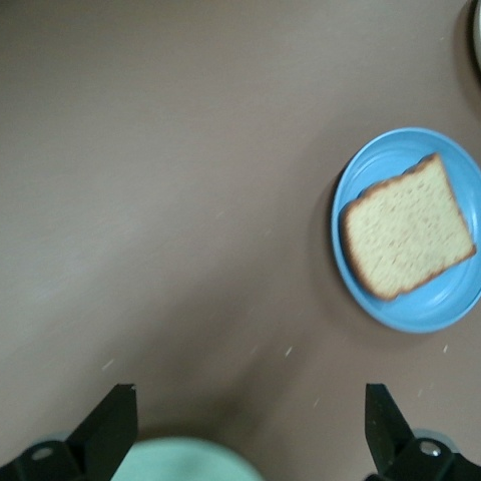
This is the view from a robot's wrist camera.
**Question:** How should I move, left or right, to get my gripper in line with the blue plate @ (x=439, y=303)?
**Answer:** right

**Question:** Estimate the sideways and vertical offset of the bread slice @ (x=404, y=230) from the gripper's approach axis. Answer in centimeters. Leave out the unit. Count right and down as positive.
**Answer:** (13.3, -5.7)

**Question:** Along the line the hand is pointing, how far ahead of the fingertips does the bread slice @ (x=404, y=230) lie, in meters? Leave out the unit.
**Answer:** 0.217

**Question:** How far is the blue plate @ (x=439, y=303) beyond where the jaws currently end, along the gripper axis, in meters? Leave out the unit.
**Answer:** 0.233

